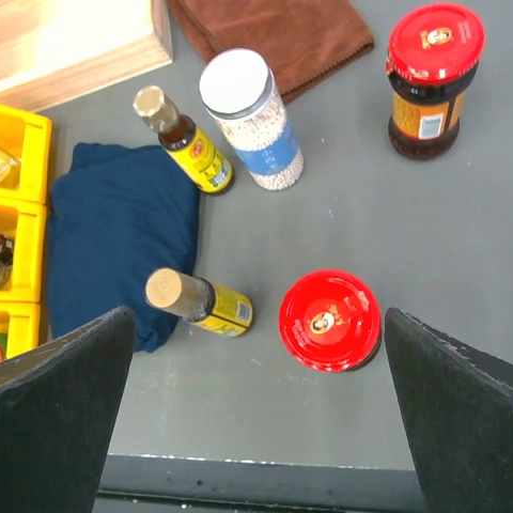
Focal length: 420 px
Q: gripper aperture needed for the gold-capped bottle @ [182, 139] (inches)?
A: 1.4 inches
Q: Need depth of the white-top jar @ [239, 93] from the camera. Answer in inches.
A: 12.5 inches
Q: Hey, how wide's the white-top jar @ [239, 93] (inches)?
A: 2.2 inches
Q: Please tell me whether the red-top jar @ [436, 42] or the gold-capped bottle @ [182, 139] is farther from the camera.
A: the gold-capped bottle
